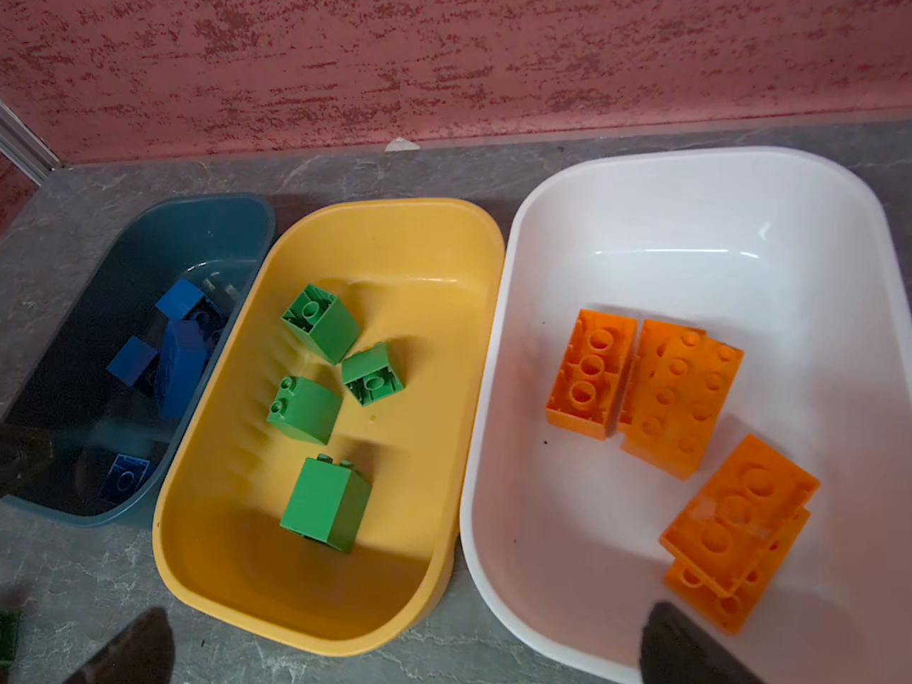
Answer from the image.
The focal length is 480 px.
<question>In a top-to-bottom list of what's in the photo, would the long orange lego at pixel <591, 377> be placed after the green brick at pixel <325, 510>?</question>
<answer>no</answer>
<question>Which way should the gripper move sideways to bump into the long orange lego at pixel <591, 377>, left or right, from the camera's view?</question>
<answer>right</answer>
